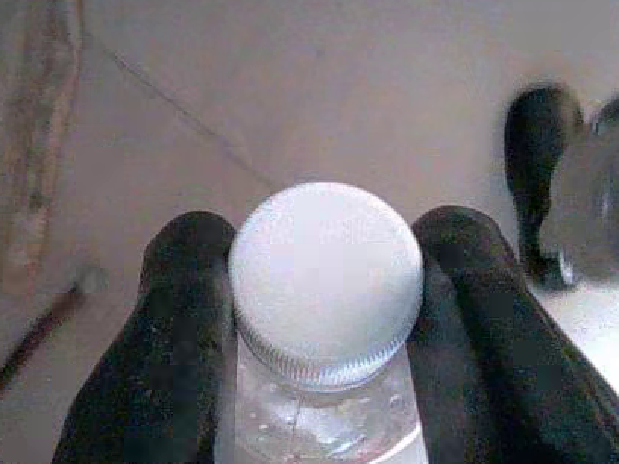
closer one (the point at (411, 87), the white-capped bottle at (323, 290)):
The white-capped bottle at (323, 290)
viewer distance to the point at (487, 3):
58.4 cm
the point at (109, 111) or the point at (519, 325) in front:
The point at (519, 325)
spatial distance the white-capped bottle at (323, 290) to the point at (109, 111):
67.7 cm
